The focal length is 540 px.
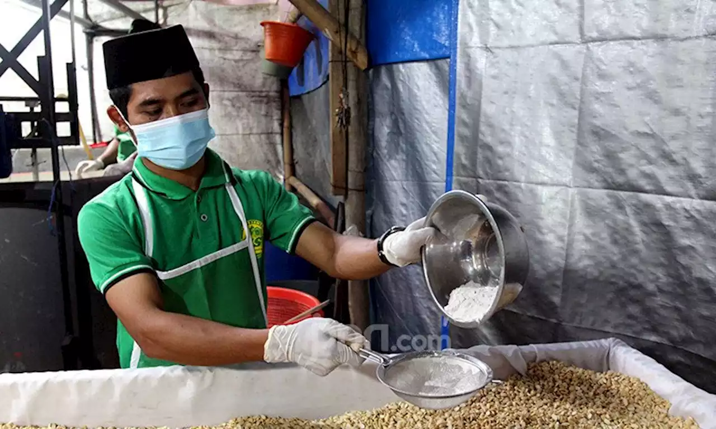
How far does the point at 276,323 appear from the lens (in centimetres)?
309

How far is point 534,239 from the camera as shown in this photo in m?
1.95

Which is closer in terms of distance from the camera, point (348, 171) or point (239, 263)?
point (239, 263)

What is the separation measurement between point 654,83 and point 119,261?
5.06 ft

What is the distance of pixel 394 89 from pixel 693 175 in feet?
4.58

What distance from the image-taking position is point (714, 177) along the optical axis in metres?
1.43

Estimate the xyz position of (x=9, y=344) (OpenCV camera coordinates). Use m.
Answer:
(-1.99, 0.74, 3.09)

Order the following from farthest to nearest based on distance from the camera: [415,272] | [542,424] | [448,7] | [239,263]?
[415,272] → [448,7] → [239,263] → [542,424]

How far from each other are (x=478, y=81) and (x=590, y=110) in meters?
0.48

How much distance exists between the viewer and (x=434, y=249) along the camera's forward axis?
1.56 m

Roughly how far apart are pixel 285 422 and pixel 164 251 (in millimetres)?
599

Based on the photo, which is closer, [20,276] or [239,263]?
[239,263]

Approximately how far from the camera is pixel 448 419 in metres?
1.50

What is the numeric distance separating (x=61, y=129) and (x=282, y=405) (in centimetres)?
625

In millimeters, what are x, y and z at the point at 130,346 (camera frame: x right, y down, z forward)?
(-703, 409, 1680)

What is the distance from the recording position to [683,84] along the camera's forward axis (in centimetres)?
146

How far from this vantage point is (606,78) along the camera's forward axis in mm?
1647

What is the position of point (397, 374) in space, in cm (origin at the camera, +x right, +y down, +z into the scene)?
(11, 43, 145)

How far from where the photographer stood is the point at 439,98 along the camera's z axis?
7.59 ft

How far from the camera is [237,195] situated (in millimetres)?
1742

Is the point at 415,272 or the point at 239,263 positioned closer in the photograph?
the point at 239,263

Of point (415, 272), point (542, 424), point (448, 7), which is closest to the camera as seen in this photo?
point (542, 424)

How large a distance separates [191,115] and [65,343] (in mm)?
2021
